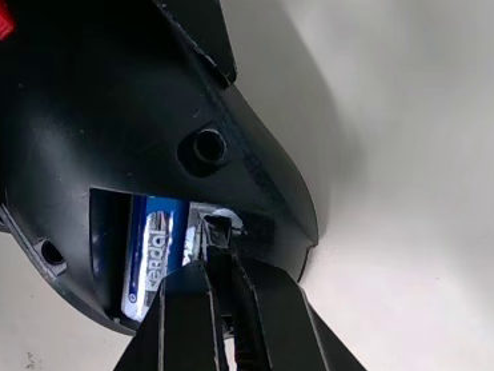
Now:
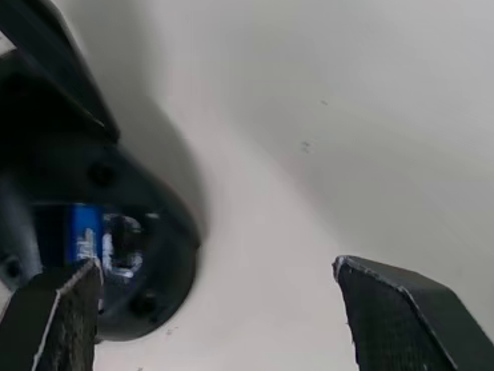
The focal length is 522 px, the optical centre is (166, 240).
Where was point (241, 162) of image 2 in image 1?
[439, 106]
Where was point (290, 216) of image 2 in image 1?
[493, 205]
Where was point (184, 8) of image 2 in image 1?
out of view
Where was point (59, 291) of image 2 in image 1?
on the gripper
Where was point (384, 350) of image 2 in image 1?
on the gripper
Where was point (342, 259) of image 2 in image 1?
on the gripper
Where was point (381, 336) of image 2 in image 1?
on the gripper
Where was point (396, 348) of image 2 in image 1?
on the gripper
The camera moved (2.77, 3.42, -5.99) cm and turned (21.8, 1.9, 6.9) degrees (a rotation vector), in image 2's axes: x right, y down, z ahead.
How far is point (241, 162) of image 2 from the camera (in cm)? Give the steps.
In image 1: (439, 106)
Lens distortion: small
Without the rotation = (439, 106) rotated by (-21.8, -1.9, -6.9) degrees = (403, 279)
Parallax in x = 403 − 241 = 162 px
Pixels from centre = 403 − 166 = 237 px
Depth = (focal length × move right − pixels from centre × move ahead) ÷ parallax = (522 × 2.77 − 237 × (-5.99)) ÷ 162 = (1445.94 − (-1419.63)) ÷ 162 = 2865.57 ÷ 162 = 17.7 cm
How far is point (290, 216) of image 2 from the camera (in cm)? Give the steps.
In image 1: (493, 205)
Lens distortion: too large to triangulate
Depth by eye ≈ 17.0 cm
